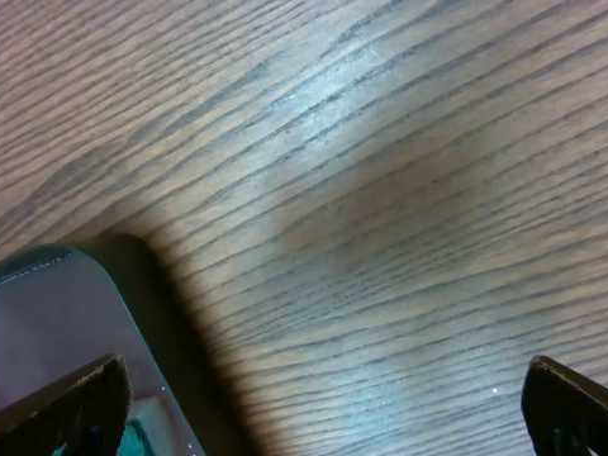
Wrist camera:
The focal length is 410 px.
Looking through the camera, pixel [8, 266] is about 0.18 metres away.
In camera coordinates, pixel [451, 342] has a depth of 0.20 metres.
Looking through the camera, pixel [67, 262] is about 0.21 metres away.
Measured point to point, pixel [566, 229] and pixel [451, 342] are 0.07 metres apart.
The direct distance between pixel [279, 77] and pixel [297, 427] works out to 0.18 metres.
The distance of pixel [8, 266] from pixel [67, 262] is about 0.03 metres.
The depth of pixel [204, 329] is 0.21 metres.
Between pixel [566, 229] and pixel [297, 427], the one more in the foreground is pixel [566, 229].
